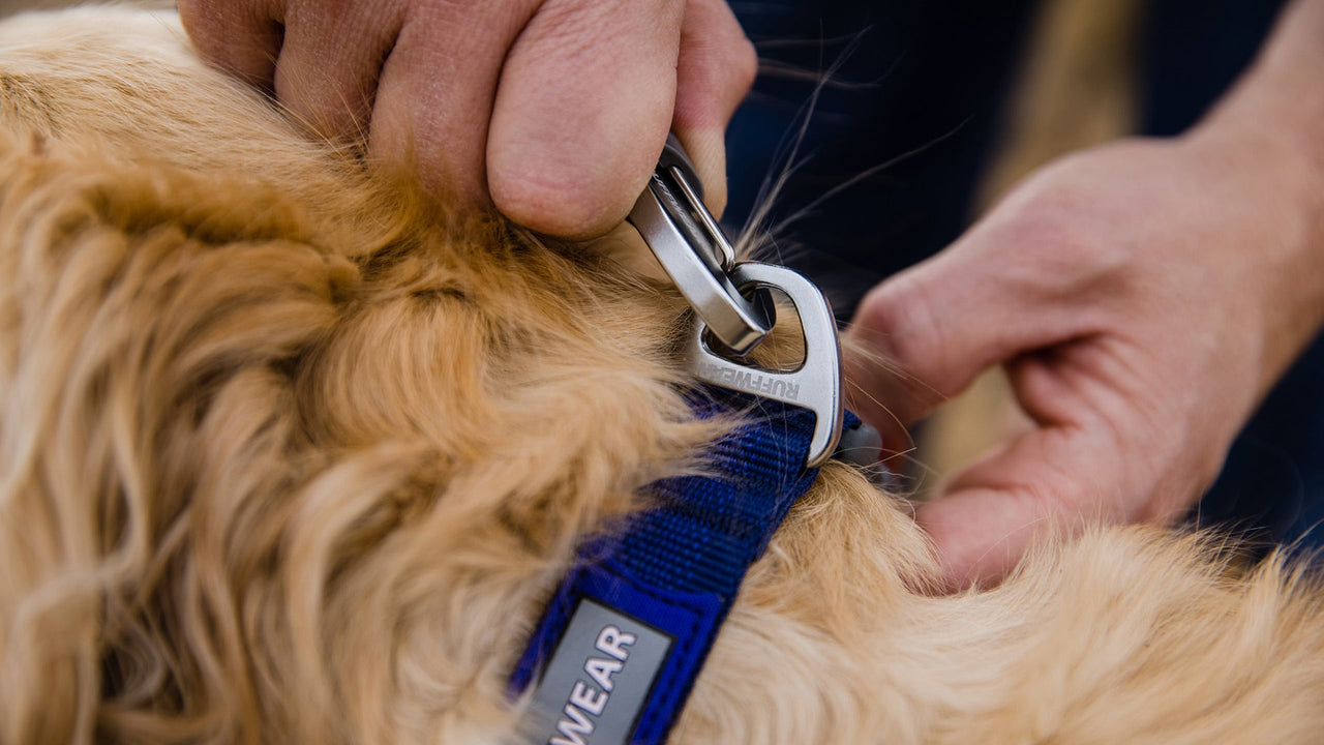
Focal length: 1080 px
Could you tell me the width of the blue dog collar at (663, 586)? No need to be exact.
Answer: 2 cm
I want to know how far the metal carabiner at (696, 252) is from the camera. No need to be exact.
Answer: 18 cm
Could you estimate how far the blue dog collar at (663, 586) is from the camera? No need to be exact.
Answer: 16 cm
